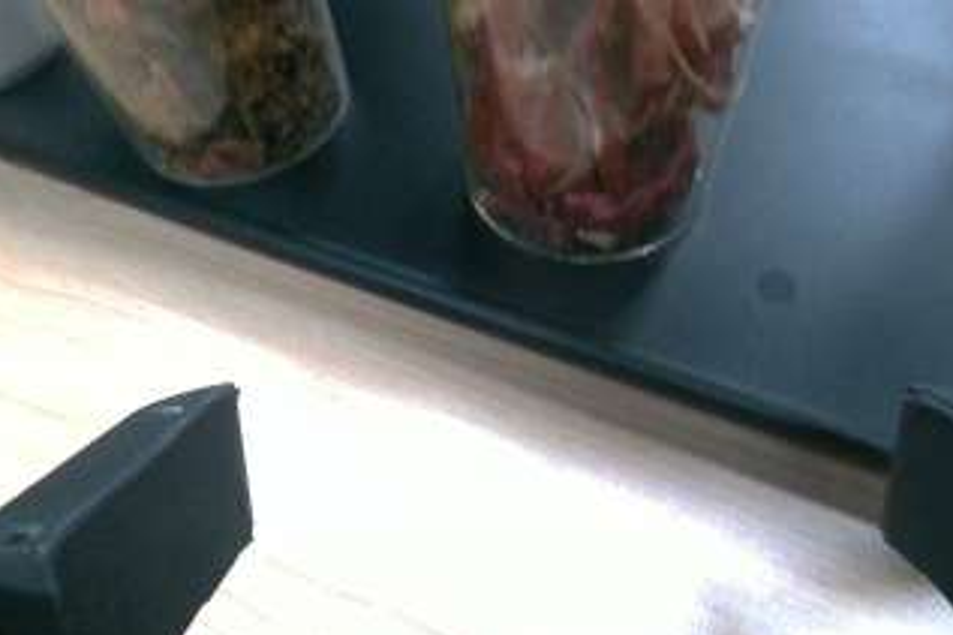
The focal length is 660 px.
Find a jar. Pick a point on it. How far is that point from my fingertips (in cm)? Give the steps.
Where the fingertips would meet: at (561, 398), depth ≈ 11.2 cm
Jar: at (596, 79), depth ≈ 12.2 cm
Forward = object depth - fingertip depth = 12.2 - 11.2 = 1.0 cm
Right of the fingertips ≈ 0.7 cm
Down from the fingertips ≈ -5.9 cm
Distance = √(forward² + right² + down²) = √(1.0² + 0.7² + (-5.9)²) = 6.0 cm
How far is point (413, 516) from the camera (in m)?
0.142
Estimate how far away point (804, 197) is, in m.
0.169
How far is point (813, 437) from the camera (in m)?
0.136
